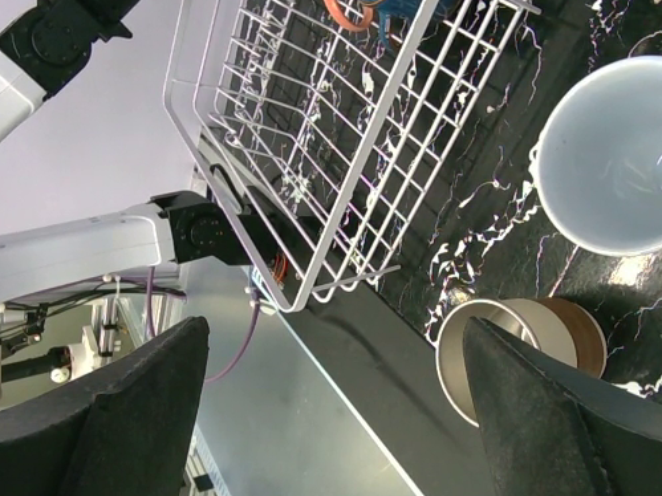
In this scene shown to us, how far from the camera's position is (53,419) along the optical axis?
7.5 centimetres

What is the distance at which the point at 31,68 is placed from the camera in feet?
1.415

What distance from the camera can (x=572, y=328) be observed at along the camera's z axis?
0.306 metres

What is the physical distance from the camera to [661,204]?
25.8 cm

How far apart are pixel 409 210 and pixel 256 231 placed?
20.9cm

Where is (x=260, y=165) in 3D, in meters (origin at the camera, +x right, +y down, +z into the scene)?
(-0.094, -0.111, 0.699)

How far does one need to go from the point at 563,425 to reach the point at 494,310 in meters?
0.248

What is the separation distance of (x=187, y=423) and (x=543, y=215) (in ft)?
1.004

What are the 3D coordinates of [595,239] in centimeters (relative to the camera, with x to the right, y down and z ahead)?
(12.2, -0.4, 23.7)

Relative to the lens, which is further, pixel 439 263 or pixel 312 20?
pixel 312 20

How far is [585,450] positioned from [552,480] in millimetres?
15

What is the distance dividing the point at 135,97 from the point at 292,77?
0.293m

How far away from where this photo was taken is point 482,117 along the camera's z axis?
40.2 cm

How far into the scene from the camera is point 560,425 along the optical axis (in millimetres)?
81

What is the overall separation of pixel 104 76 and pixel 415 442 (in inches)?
25.53

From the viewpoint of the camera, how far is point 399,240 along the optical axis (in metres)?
0.453

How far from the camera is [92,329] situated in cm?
150.2

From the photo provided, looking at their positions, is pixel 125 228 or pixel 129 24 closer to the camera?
pixel 125 228

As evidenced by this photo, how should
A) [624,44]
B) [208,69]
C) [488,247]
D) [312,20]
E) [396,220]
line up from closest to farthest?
[624,44] < [488,247] < [396,220] < [312,20] < [208,69]

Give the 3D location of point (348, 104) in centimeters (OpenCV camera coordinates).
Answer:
(1.8, -15.0, 54.2)

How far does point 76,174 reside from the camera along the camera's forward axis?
0.800 meters

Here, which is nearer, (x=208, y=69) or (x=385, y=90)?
(x=385, y=90)

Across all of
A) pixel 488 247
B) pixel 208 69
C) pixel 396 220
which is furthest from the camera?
pixel 208 69
